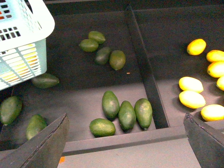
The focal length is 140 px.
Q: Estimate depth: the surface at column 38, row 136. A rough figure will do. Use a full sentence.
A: The camera's distance to the surface at column 38, row 136 comes out to 7 cm.
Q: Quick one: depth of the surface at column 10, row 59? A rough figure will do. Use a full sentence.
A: The camera depth at the surface at column 10, row 59 is 24 cm.
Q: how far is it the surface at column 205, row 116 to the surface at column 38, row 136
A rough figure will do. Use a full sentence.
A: The surface at column 38, row 136 lies at a distance from the surface at column 205, row 116 of about 47 cm.
